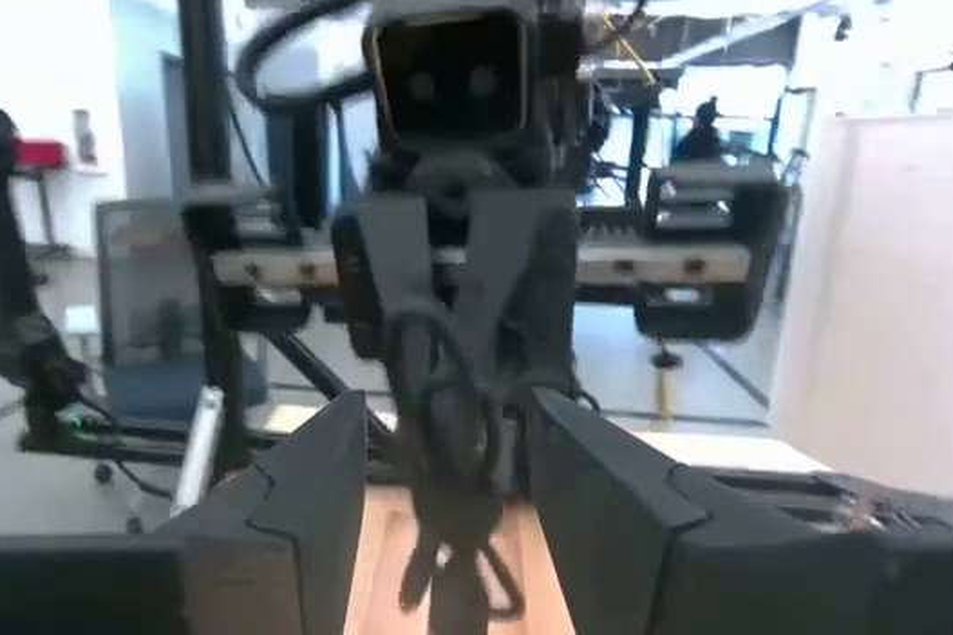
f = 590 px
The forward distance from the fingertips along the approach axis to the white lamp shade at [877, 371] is 26 cm.
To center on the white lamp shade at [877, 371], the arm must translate right.
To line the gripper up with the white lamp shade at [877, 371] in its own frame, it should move 31 cm right and 12 cm down.
